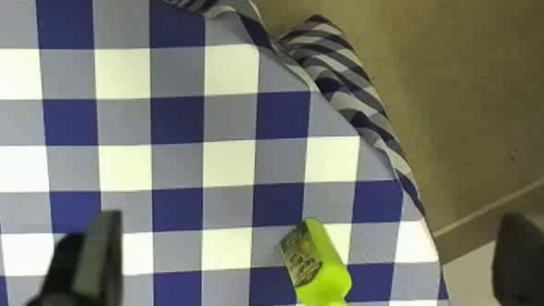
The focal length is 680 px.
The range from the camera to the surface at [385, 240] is 0.626 m.
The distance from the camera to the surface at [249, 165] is 0.581 m.
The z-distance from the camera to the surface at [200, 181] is 0.580 m.
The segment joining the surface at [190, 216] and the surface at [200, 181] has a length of 0.034 m.
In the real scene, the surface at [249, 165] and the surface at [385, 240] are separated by 0.145 m, point to point.
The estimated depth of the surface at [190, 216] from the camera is 0.589 m.
